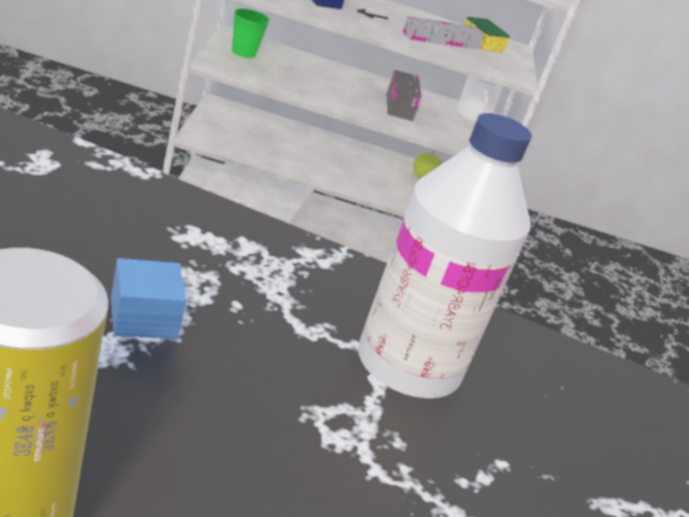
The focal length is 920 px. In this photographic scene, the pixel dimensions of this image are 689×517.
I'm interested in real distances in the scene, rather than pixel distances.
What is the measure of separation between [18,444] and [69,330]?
48 millimetres

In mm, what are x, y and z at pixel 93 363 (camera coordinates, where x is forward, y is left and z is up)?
(321, 87, -36)

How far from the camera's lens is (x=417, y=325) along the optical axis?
51.1 centimetres

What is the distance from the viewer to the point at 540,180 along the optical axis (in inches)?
106.72

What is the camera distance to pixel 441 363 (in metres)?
0.523

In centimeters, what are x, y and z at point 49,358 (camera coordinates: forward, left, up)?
(30.0, 9.5, -3.2)

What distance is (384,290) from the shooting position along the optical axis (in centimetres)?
52.6

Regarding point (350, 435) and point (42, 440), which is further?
point (350, 435)

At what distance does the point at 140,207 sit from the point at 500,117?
0.854 ft

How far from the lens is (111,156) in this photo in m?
0.667

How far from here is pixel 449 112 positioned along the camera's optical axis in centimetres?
219.5

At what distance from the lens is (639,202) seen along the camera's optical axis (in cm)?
270.6

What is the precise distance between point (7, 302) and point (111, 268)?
0.257 m

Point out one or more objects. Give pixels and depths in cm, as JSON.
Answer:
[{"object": "bottle", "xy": [450, 263], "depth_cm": 48.7}, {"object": "block", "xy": [147, 299], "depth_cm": 49.9}, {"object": "can", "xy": [12, 403], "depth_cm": 30.6}]

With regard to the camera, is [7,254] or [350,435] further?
[350,435]

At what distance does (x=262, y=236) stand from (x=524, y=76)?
1472 mm

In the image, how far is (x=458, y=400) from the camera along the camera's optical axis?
21.36 inches

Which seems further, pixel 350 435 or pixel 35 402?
pixel 350 435
